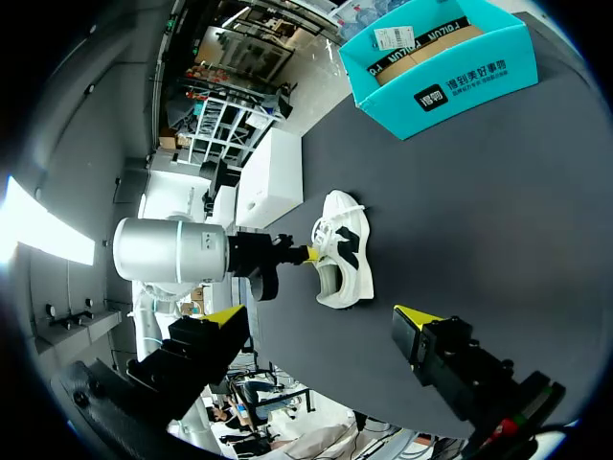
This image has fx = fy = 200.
The camera is separated from pixel (392, 183) by 16.7 in.
The camera is separated from pixel (283, 176) by 26.2 in.
The camera is separated from the white box at pixel (273, 177) by 25.1 in.
The camera is separated from the teal shoebox at pixel (450, 86) by 8.9 in.
